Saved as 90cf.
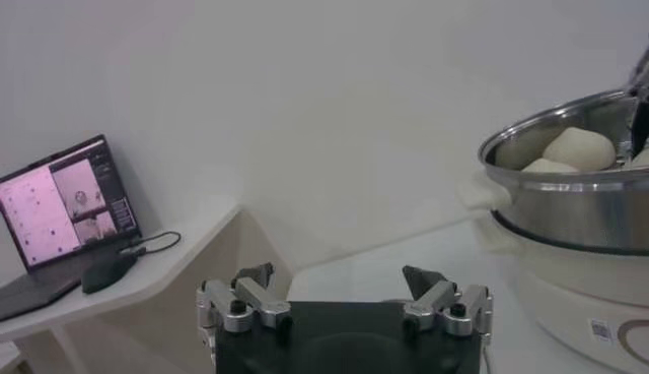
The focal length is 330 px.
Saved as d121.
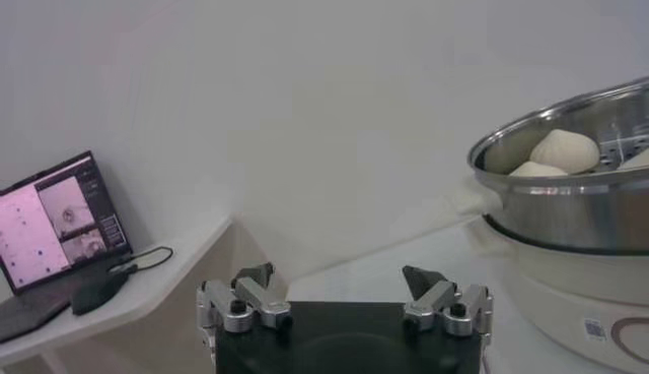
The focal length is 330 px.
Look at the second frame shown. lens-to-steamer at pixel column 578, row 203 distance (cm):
28
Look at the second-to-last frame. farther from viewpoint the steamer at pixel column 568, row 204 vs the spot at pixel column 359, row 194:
spot at pixel column 359, row 194
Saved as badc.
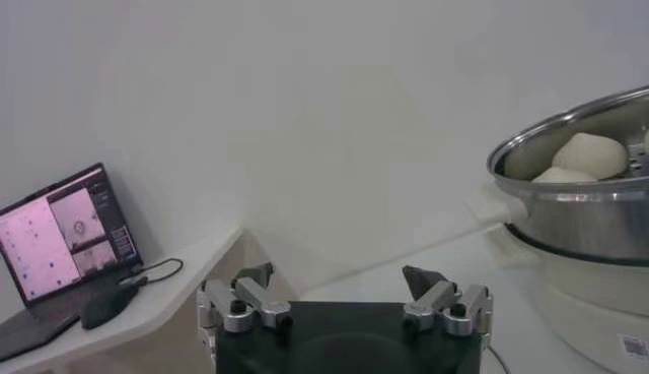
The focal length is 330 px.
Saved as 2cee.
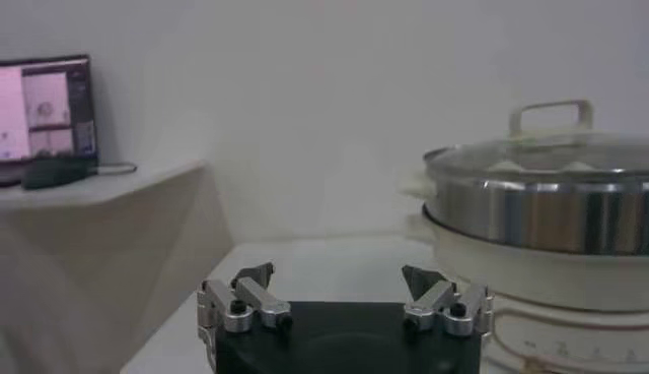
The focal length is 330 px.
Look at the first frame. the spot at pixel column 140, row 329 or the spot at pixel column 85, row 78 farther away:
spot at pixel column 140, row 329
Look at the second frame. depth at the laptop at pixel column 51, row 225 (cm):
79
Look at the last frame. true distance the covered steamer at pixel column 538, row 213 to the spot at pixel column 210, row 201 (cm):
71
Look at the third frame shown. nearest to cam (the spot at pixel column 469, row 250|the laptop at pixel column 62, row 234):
spot at pixel column 469, row 250
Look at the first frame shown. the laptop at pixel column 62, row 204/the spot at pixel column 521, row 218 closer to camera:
spot at pixel column 521, row 218
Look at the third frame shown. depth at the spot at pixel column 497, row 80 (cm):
64
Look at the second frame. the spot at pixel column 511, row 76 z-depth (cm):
65
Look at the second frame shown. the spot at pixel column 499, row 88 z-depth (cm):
66
